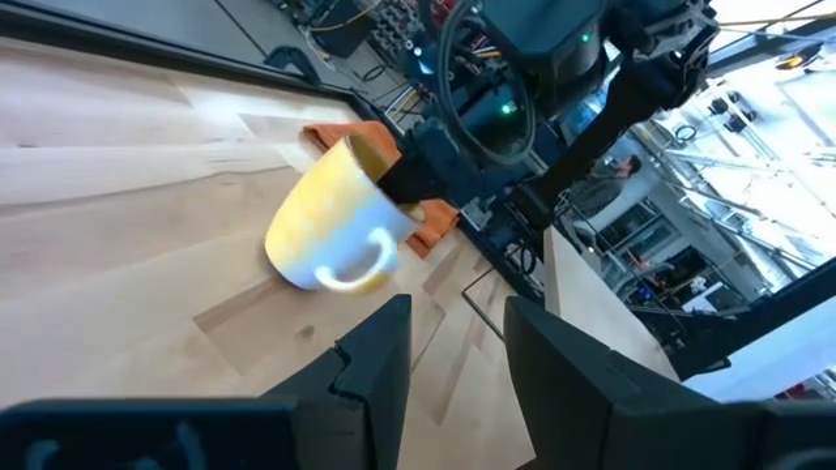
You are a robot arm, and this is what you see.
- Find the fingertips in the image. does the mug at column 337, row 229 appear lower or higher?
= higher
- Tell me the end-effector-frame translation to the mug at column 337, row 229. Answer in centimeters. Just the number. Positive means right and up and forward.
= [-6.8, -3.7, 17.7]
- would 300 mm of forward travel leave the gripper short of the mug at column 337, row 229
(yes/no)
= no
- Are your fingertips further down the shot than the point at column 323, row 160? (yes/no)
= yes
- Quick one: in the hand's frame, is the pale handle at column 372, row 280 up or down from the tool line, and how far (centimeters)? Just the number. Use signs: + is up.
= -7.7
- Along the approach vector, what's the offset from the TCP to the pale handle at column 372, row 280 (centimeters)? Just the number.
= 18.0
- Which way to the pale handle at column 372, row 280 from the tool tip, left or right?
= left
